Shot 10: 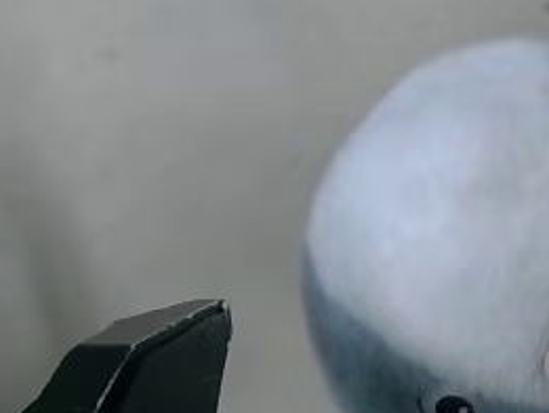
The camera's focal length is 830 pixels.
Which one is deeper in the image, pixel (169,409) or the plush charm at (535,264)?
The plush charm at (535,264) is deeper.
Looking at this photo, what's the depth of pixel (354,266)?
Somewhere near 13 cm.
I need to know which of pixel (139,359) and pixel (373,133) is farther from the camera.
I think pixel (373,133).
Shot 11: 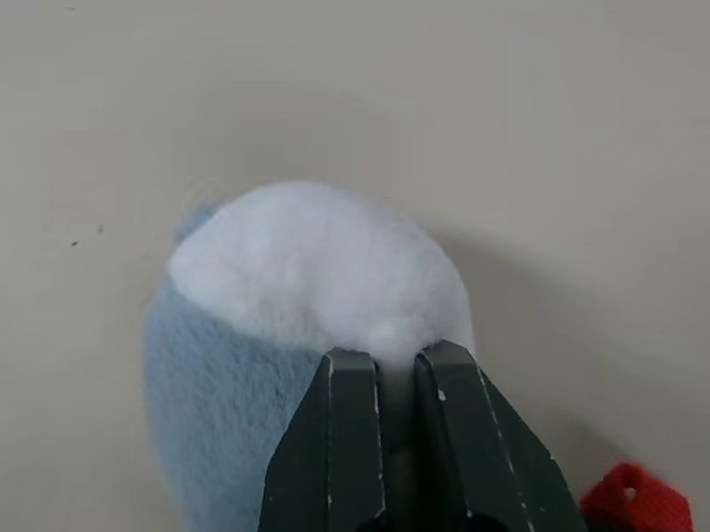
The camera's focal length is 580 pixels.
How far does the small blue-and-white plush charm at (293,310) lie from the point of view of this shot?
10 cm, roughly.
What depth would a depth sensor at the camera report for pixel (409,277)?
Approximately 10 cm.
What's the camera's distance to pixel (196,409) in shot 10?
About 9 cm.
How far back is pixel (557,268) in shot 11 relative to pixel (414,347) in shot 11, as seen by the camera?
Roughly 8 cm.
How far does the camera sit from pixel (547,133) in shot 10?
Close to 12 cm.
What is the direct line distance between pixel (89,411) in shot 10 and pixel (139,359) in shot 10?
Around 1 cm, point to point.
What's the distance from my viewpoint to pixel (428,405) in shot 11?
The camera is 8 cm from pixel (428,405) in shot 11.
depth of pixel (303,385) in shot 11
I'd say 9 cm.
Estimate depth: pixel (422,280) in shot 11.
About 10 cm.
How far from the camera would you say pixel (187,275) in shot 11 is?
It's 10 cm away.
